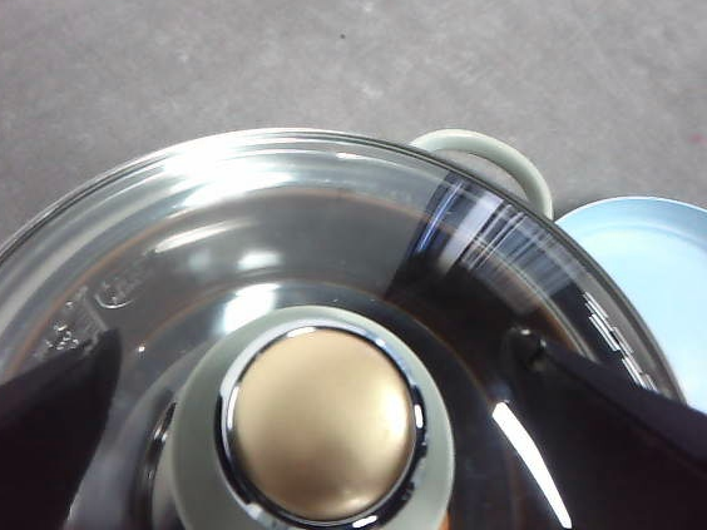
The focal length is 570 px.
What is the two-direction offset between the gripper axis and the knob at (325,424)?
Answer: 2 millimeters to the right, 11 millimeters down
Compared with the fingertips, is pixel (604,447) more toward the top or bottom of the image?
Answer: bottom
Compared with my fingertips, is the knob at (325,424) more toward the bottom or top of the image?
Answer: bottom
